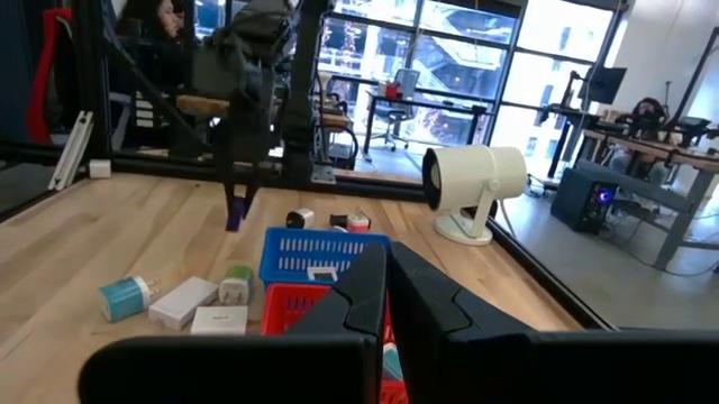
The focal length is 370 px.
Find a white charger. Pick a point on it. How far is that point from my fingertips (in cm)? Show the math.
Where the fingertips would meet: pixel (392, 261), depth ≈ 10.9 cm
White charger: pixel (173, 309), depth ≈ 34.5 cm
Ahead = object depth − fingertip depth = 34.5 − 10.9 = 23.6 cm
Right of the fingertips ≈ -18.5 cm
Down from the fingertips ≈ 8.7 cm
Straight-line distance = √(ahead² + right² + down²) = √(23.6² + (-18.5)² + 8.7²) = 31.2 cm
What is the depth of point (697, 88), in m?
3.221
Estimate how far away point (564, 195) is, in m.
3.383
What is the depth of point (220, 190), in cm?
67.7
